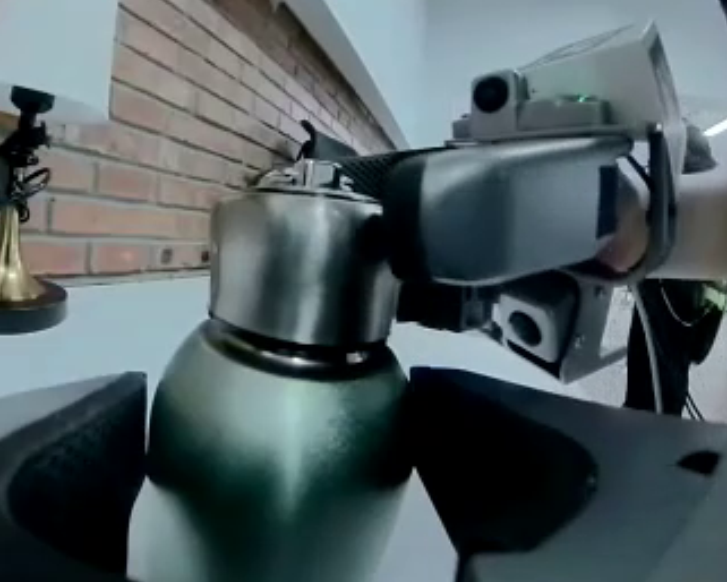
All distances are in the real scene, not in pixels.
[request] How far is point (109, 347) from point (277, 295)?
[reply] 27.4cm
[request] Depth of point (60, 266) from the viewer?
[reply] 34.2cm
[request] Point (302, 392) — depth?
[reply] 8.0cm
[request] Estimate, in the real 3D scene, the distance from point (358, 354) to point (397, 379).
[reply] 1.5cm
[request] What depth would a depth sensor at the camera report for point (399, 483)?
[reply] 9.8cm
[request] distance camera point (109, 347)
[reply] 25.7cm
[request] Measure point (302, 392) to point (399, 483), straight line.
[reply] 4.4cm
